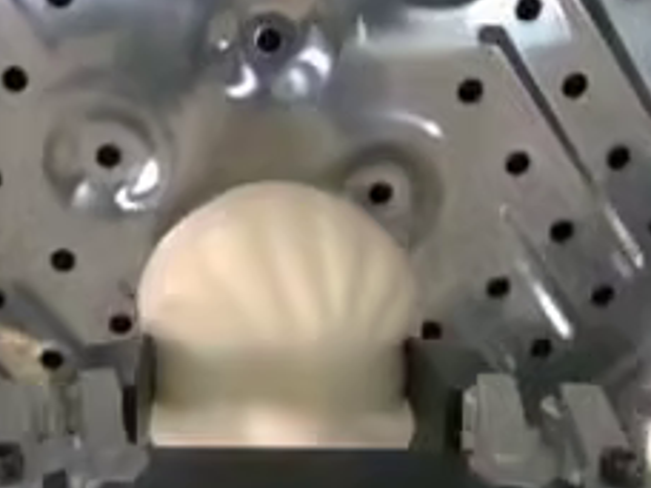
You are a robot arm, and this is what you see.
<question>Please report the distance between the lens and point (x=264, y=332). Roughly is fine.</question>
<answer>23 centimetres</answer>
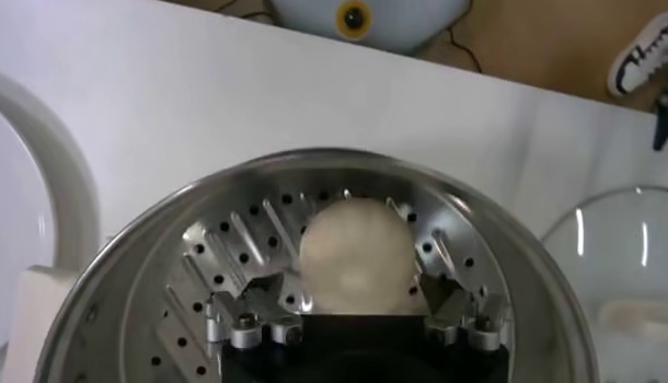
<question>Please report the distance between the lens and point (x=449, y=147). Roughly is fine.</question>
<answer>39 centimetres</answer>
